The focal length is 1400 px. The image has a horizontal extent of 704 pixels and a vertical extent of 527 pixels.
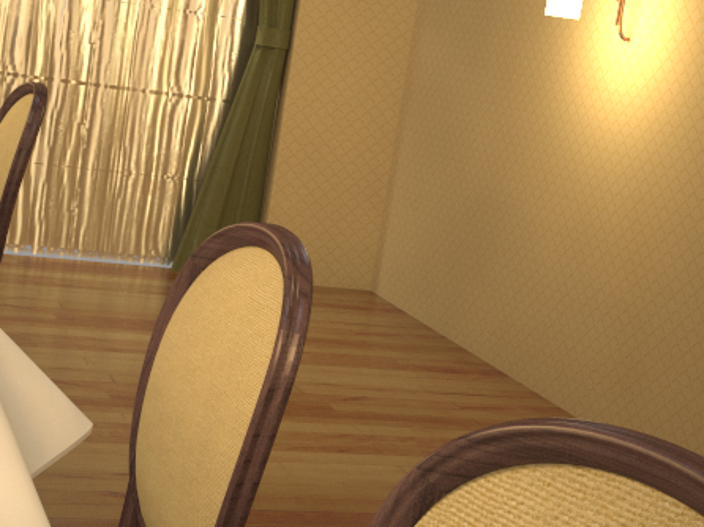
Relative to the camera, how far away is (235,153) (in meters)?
6.16

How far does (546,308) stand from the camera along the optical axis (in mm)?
5092

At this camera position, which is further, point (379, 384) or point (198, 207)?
point (198, 207)

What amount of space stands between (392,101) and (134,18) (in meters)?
1.22

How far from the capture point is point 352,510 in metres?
3.57

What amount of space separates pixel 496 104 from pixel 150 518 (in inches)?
157

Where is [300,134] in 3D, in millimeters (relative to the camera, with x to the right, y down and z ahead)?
(-230, -574, 6235)

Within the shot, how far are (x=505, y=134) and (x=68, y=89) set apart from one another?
191 cm

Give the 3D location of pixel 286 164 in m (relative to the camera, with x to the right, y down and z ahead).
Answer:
(-0.29, -0.44, 6.24)

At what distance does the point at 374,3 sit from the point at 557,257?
175 cm

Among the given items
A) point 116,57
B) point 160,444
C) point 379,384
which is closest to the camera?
point 160,444

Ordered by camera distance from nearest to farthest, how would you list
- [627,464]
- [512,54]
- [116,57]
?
[627,464]
[512,54]
[116,57]

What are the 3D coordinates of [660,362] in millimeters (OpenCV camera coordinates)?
(953, 305, 4455)

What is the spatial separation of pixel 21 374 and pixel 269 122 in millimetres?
4266

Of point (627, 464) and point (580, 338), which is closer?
point (627, 464)

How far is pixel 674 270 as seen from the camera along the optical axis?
14.5 ft

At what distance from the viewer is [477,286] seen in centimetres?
558

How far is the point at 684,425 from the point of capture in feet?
14.2

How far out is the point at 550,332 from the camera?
5.06m

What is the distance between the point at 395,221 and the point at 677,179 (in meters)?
2.06

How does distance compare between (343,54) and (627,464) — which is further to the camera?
(343,54)

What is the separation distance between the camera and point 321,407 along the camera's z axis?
175 inches

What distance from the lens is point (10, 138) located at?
3314 mm
